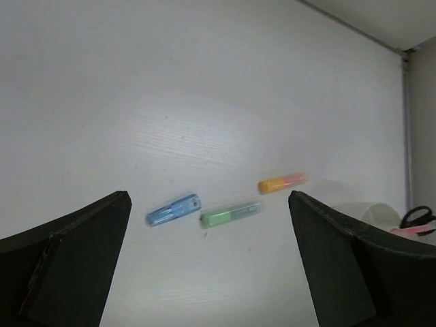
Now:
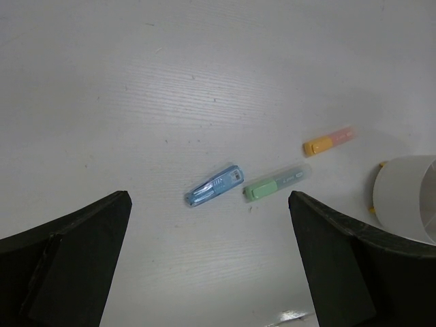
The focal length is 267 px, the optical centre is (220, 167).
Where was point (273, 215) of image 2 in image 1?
[226, 243]
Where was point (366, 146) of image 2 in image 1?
[317, 190]
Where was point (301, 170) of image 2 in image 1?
[255, 205]
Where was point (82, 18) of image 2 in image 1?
[80, 62]
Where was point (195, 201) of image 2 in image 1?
[154, 221]
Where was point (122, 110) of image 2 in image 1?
[102, 137]
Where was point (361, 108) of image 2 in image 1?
[313, 157]
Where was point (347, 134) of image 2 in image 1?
[299, 178]
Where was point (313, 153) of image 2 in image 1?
[267, 191]
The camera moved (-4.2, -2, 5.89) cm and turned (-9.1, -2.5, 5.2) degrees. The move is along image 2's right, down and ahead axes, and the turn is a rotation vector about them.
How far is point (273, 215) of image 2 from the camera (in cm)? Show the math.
In image 1: (226, 243)
Lens distortion: small
With the camera's turn undone = (226, 243) rotated by (9.1, 2.5, -5.2) degrees = (242, 198)
Disparity in x = 242 - 273 = -31 px
Pixels from centre = 242 - 220 = 22 px
Depth = (focal length * move right - pixels from centre * move ahead) / disparity = (267 * (-4.2) - 22 * 5.89) / (-31) = (-1121.4 - 129.58) / (-31) = -1250.98 / (-31) = 40.4 cm
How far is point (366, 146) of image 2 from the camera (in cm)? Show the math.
In image 1: (317, 190)
Lens distortion: small
With the camera's turn undone = (317, 190) rotated by (9.1, 2.5, -5.2) degrees = (330, 138)
Disparity in x = 330 - 366 = -36 px
Pixels from centre = 330 - 220 = 110 px
Depth = (focal length * move right - pixels from centre * move ahead) / disparity = (267 * (-4.2) - 110 * 5.89) / (-36) = (-1121.4 - 647.9) / (-36) = -1769.3 / (-36) = 49.1 cm
